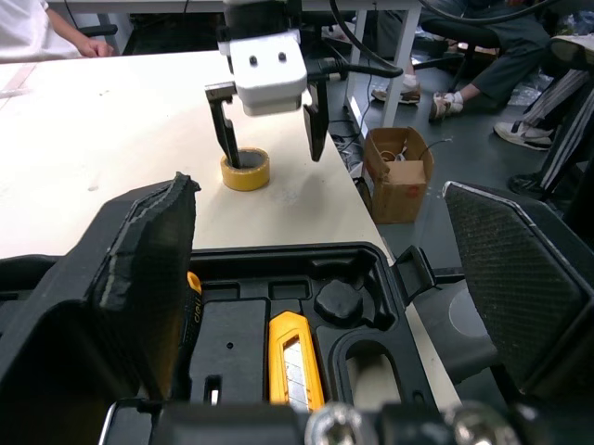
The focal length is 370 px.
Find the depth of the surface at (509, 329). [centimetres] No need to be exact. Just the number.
7
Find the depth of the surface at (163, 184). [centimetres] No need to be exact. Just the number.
9
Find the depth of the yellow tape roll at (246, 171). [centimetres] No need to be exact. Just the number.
36
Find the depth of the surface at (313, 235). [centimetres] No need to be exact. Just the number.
32
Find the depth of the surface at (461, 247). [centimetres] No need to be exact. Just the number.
9
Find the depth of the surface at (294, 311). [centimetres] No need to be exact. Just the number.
24
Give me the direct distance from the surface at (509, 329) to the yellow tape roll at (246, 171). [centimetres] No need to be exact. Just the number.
31
